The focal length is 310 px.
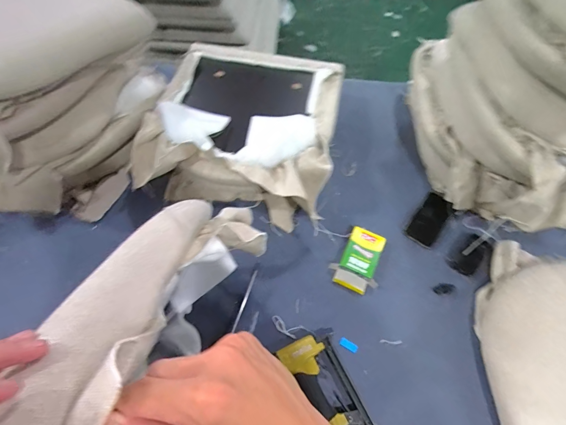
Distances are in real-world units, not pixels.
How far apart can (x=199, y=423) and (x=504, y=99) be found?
0.734 m

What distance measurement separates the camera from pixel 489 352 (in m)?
0.619

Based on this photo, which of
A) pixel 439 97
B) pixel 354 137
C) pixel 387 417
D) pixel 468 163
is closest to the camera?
pixel 387 417

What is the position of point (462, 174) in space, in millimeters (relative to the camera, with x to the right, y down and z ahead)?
(420, -88, 725)

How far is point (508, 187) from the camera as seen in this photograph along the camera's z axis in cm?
69.7

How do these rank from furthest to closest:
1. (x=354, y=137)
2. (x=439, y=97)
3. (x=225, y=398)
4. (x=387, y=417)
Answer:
1. (x=354, y=137)
2. (x=439, y=97)
3. (x=387, y=417)
4. (x=225, y=398)

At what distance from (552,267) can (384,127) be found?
1.776 ft

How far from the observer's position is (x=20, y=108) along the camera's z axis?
24.67 inches

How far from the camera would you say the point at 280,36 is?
6.796 feet

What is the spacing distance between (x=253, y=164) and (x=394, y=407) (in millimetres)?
553

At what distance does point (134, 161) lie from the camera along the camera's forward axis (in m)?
0.747

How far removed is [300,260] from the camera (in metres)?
0.745

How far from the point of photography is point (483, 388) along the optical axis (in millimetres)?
606

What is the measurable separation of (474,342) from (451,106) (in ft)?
1.773

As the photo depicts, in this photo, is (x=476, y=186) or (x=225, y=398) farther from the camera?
(x=476, y=186)

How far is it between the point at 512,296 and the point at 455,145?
0.347 meters

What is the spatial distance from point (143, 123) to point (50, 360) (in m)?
0.629

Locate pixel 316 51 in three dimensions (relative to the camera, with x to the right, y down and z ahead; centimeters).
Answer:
(24.5, -119.0, 229.2)

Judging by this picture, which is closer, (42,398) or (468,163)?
(42,398)

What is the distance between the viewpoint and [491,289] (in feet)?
2.251

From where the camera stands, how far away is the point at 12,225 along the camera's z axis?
75.0cm

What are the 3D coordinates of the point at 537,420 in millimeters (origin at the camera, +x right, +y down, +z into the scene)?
(450, 368, 549)

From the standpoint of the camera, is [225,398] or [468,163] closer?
[225,398]
